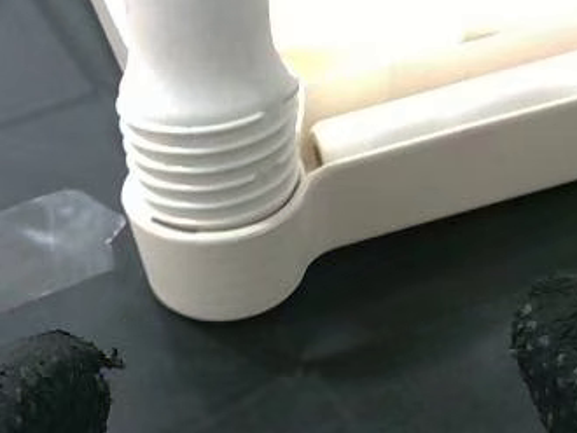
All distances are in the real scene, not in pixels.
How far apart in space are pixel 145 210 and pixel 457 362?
0.111 metres

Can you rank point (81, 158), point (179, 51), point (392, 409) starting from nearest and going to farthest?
point (179, 51) → point (392, 409) → point (81, 158)

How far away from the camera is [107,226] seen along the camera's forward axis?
28.6 cm

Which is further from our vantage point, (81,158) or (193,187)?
(81,158)

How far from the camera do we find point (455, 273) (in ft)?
0.853

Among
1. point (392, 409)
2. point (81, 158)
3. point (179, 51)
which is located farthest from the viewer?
point (81, 158)

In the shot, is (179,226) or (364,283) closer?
(179,226)

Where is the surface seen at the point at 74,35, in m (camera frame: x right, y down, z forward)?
(-0.123, -0.103, 0.417)

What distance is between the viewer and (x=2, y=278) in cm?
26.5

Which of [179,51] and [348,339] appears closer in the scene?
[179,51]

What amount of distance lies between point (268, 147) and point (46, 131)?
186mm

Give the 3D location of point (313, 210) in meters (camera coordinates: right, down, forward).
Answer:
(0.008, -0.002, 0.228)

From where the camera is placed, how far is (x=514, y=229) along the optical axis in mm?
277

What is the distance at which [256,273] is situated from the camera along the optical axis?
22.1cm

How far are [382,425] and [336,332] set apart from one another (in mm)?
39

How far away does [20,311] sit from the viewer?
25.2cm

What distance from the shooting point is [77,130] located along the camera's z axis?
34.3cm

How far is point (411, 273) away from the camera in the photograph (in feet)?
0.855

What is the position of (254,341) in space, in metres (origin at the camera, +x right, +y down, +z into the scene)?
(-0.011, 0.043, 0.238)

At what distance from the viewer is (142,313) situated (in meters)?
0.250

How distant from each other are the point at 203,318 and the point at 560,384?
16.1cm

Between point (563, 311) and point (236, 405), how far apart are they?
0.147 meters

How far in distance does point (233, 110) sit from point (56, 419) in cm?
11.7
